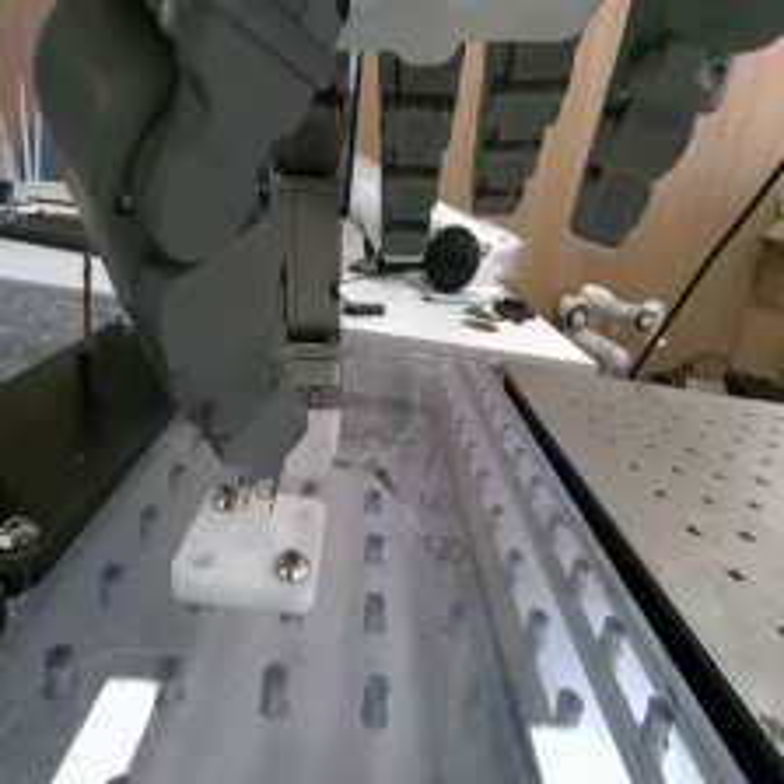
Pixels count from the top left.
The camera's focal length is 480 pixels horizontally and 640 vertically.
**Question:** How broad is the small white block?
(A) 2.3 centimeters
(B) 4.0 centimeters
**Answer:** B

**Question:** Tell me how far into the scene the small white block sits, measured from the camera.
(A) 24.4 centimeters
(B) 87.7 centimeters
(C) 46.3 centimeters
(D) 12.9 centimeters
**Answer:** D

